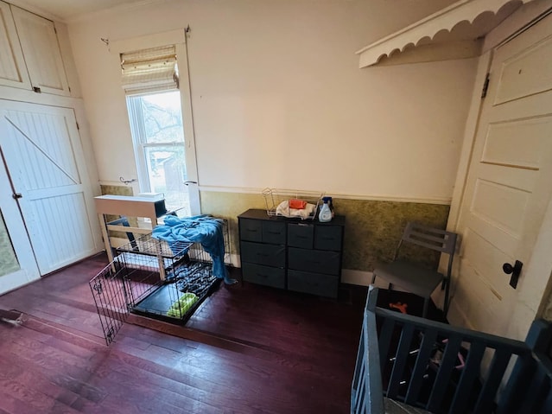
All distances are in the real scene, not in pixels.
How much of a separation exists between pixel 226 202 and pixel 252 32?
1675 mm

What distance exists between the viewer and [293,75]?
2.05m

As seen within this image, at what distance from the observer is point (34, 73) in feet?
7.71

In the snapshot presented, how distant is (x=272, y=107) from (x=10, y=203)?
9.18 feet

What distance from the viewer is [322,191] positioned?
2.24 m

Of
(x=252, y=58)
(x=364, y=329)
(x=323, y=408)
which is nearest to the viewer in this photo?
(x=364, y=329)

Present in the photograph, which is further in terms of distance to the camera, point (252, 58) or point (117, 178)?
point (117, 178)

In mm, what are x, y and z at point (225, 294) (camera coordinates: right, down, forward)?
(-499, 865, 2223)

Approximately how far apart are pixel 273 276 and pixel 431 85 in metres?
2.12

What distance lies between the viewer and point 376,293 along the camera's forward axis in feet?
3.13

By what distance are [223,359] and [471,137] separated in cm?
243

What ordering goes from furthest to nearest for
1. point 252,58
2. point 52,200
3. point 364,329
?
point 52,200 > point 252,58 > point 364,329

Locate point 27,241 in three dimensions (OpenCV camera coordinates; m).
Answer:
(-2.67, 0.37, 2.40)

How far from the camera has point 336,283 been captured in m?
2.03

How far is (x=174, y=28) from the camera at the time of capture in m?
2.23

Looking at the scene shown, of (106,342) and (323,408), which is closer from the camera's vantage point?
(323,408)

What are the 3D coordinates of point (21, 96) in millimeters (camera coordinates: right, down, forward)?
(-2585, -1121, 2270)

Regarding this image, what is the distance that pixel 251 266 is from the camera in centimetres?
225

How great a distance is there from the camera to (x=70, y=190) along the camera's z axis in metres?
2.75

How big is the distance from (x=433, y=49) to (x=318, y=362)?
2433mm

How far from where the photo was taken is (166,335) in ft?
5.73

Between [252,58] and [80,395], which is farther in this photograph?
[252,58]

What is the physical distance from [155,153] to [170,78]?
897 mm
